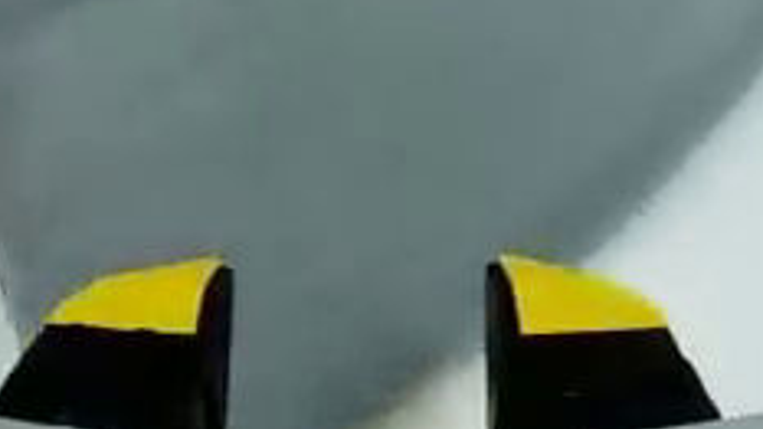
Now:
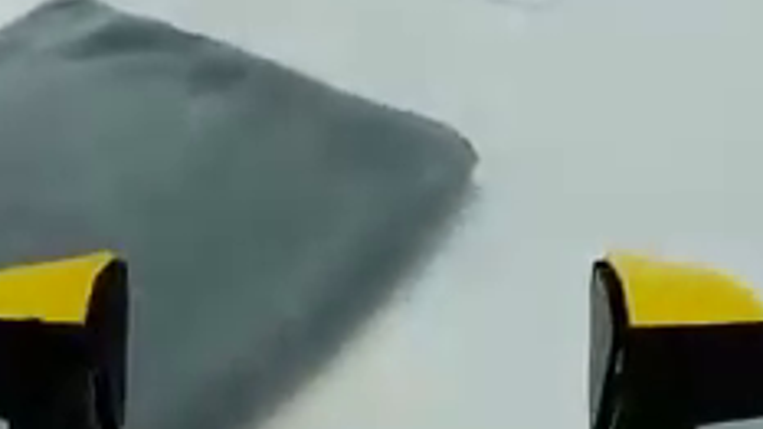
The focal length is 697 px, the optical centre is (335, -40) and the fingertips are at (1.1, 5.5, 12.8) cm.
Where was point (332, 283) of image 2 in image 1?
[758, 3]
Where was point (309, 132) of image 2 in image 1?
out of view
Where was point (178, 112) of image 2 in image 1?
out of view
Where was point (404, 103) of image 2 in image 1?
out of view
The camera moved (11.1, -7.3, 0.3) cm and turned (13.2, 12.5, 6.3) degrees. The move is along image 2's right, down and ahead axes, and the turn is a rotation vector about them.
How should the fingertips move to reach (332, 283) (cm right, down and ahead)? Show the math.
Same point in image 1: (758, 3)
Lens distortion: too large to triangulate
Depth ≈ 25.0 cm
Right of the camera ≈ -0.1 cm
Down from the camera ≈ 12.5 cm
From the fingertips = (right, down, depth) - fingertips = (-0.1, 12.5, 25.0) - (1.1, 5.5, 12.8) = (-1.2, 7.0, 12.2) cm
Between the fingers? no
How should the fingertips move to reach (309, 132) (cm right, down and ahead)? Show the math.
Same point in image 1: out of view, so can't triangulate
Depth ≈ 33.4 cm
Right of the camera ≈ -1.3 cm
Down from the camera ≈ 8.4 cm
From the fingertips = (right, down, depth) - fingertips = (-1.3, 8.4, 33.4) - (1.1, 5.5, 12.8) = (-2.4, 2.9, 20.6) cm
Between the fingers? no
